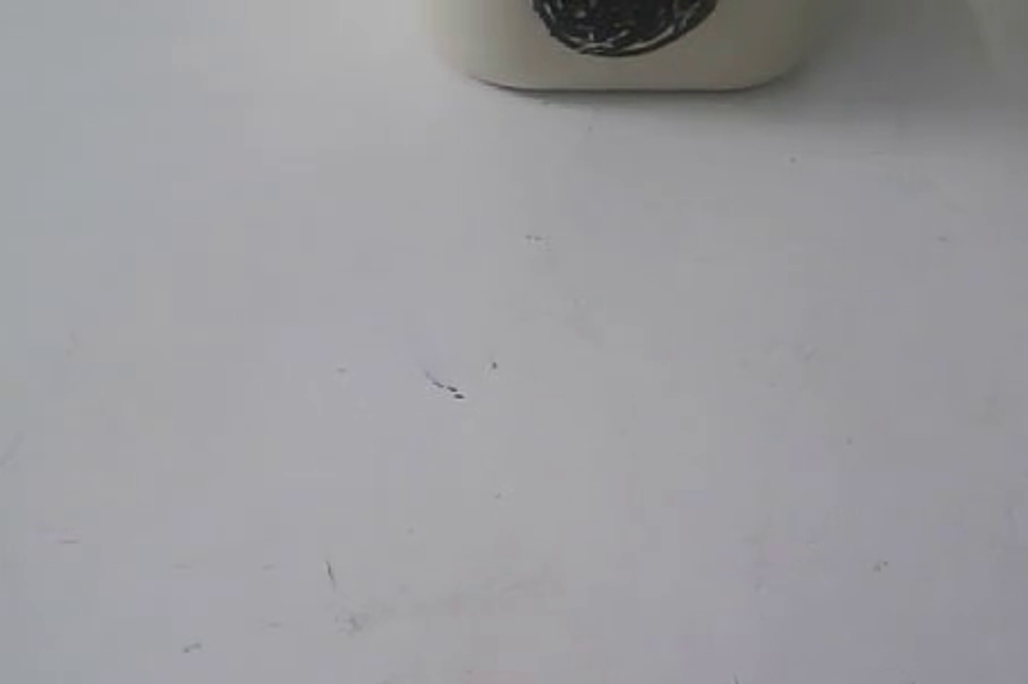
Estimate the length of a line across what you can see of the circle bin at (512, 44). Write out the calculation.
Real span ≈ 13.9 cm
Opposite edges: (440, 45), (807, 45)
Span in the image = 807 − 440 = 367 px
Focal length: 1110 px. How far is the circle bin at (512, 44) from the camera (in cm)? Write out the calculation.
Depth = focal length × real span / span in the image = 1110 × 13.9 / 367 = 42.0 cm
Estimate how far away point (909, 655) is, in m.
0.261
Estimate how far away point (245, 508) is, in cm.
27.6
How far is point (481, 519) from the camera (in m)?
0.279
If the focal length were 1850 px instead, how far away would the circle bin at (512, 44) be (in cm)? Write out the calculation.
Depth = focal length × real span / span in the image = 1850 × 13.9 / 367 = 70.1 cm
